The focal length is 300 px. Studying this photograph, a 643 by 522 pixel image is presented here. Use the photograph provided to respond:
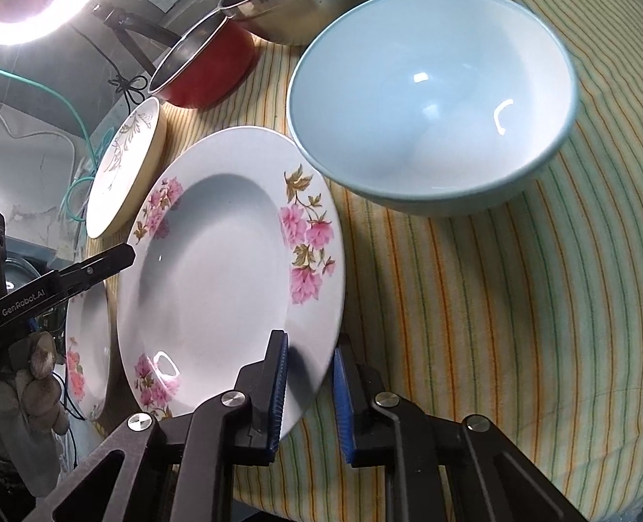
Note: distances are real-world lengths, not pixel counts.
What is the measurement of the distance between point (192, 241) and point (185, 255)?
1.3cm

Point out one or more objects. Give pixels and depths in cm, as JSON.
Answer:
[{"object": "pink-flowered plate", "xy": [224, 268], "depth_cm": 18.7}]

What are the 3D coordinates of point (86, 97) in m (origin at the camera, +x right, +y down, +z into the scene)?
(-0.485, -0.349, 0.424)

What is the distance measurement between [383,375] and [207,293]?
122 millimetres

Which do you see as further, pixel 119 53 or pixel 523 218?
pixel 119 53

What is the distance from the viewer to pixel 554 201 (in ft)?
0.381

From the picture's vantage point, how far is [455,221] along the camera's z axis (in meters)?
0.140

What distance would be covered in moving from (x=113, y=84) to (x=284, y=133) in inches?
19.75

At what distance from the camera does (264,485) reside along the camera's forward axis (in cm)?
14.8

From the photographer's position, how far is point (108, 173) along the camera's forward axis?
1.101 feet

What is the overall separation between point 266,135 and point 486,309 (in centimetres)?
15.1

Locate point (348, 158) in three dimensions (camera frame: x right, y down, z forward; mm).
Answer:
(11, -41, 116)

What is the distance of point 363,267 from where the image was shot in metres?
0.158

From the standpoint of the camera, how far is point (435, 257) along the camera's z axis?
0.142 m

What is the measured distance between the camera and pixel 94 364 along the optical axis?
0.271m

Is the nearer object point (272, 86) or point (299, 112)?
point (299, 112)

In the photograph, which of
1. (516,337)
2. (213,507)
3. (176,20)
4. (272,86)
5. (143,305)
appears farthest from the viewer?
(176,20)

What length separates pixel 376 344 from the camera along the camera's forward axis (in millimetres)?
147
